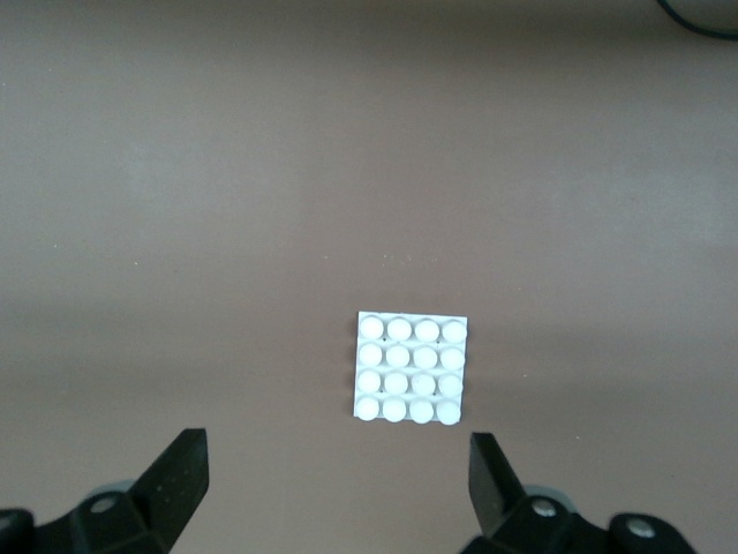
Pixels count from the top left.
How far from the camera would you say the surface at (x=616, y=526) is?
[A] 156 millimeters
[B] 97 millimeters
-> [B] 97 millimeters
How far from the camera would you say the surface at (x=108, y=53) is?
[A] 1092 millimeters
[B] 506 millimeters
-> [B] 506 millimeters
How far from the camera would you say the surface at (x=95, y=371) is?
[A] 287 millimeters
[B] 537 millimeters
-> [B] 537 millimeters
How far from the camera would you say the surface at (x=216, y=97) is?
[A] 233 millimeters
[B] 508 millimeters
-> [B] 508 millimeters
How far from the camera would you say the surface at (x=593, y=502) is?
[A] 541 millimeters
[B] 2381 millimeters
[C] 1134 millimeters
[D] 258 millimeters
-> [A] 541 millimeters
